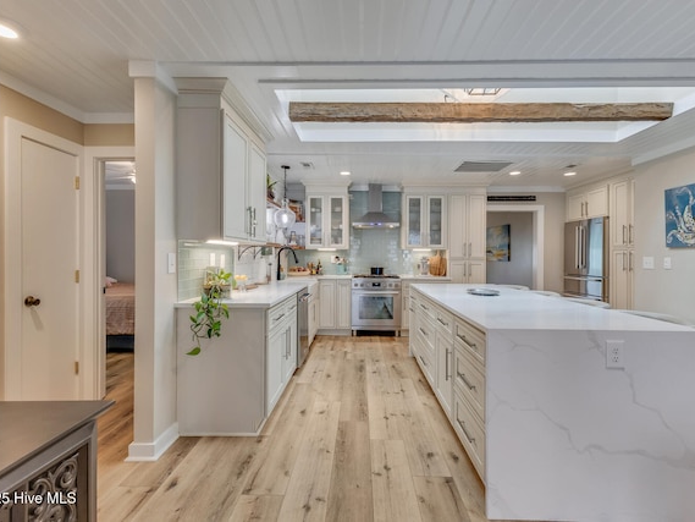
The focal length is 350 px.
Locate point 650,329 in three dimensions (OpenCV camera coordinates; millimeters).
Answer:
(1404, 316, 1582)

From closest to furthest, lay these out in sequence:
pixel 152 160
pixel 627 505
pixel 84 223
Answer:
1. pixel 627 505
2. pixel 152 160
3. pixel 84 223

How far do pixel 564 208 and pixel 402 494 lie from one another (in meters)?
5.59

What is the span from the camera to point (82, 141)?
9.47 feet

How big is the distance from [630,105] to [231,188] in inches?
132

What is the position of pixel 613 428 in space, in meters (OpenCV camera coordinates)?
(1.24, 0.78, 1.59)

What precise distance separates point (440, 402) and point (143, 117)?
288 cm

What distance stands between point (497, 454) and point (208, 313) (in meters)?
1.83

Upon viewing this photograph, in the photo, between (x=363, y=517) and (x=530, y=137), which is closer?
(x=363, y=517)

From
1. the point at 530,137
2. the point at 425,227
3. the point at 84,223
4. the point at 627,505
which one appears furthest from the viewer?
the point at 425,227

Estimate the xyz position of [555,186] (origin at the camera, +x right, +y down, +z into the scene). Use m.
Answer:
(3.42, -1.23, 5.64)

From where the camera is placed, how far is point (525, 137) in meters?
3.48

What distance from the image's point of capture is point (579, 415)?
63.1 inches

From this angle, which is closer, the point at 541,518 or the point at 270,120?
the point at 541,518

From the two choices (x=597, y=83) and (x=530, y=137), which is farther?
(x=530, y=137)

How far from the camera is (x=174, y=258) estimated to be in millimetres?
2352

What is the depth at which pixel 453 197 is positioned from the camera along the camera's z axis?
5514mm

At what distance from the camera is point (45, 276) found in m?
2.61

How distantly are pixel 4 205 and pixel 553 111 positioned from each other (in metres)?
4.18

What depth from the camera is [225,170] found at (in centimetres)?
241

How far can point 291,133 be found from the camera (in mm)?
3302

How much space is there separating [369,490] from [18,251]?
279 cm

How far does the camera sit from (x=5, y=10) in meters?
1.72
